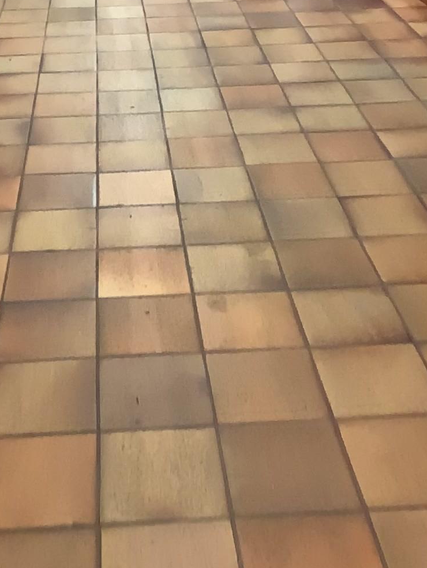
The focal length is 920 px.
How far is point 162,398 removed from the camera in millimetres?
2057

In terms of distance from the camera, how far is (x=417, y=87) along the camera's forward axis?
3.70 meters

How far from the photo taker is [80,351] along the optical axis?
2201mm

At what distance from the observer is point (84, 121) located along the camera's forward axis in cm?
337

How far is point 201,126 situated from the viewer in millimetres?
3341

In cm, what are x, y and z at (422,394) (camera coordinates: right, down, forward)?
(45, 24, 208)

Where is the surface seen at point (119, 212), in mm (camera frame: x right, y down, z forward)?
(-286, -216, 2779)

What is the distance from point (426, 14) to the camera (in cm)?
455

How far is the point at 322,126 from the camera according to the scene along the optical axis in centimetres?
335

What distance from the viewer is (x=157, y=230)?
106 inches

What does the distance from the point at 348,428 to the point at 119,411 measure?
485mm

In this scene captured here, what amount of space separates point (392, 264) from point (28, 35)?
2.43m

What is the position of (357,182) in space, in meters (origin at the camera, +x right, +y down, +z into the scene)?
(0.46, -0.32, 2.96)

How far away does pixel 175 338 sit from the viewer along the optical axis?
7.39 ft
